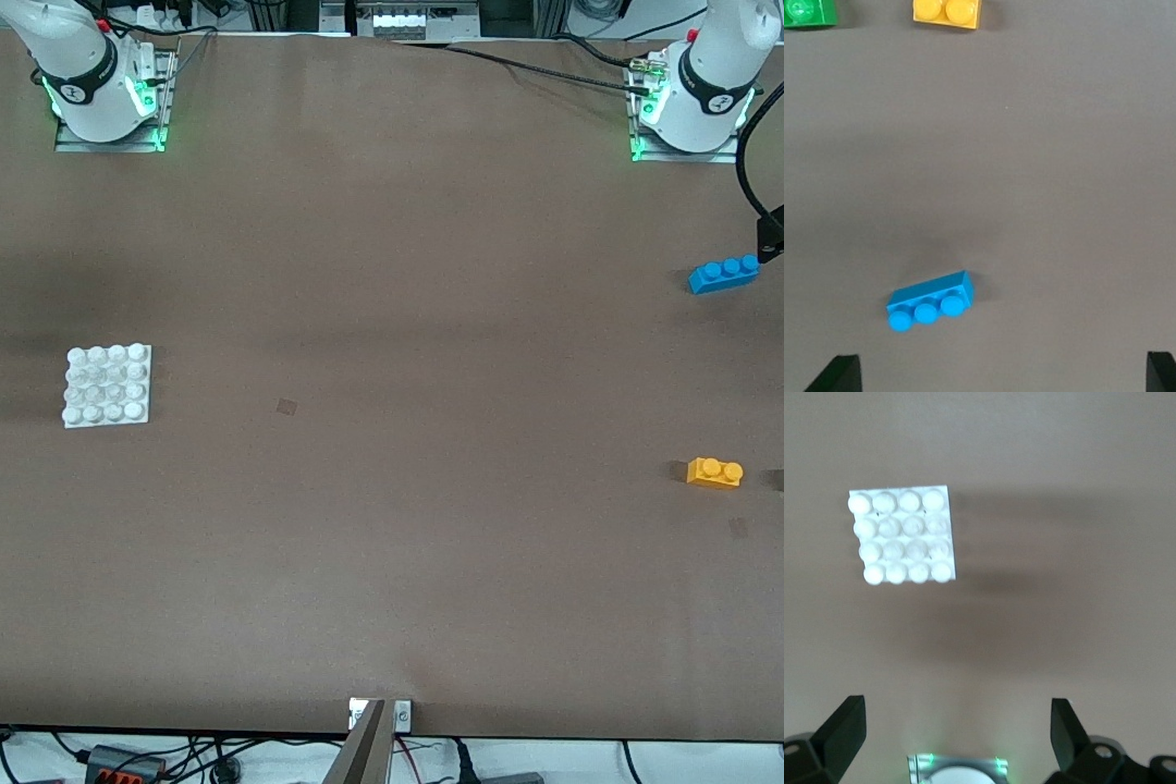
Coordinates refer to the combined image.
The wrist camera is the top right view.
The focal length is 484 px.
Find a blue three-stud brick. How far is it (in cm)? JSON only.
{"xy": [928, 300], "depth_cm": 55.5}
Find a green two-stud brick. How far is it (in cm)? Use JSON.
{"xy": [792, 9], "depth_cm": 45.2}
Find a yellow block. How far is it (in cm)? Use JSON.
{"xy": [946, 8], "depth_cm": 46.5}
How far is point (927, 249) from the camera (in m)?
0.58
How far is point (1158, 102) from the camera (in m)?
0.55
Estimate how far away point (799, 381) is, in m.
0.63
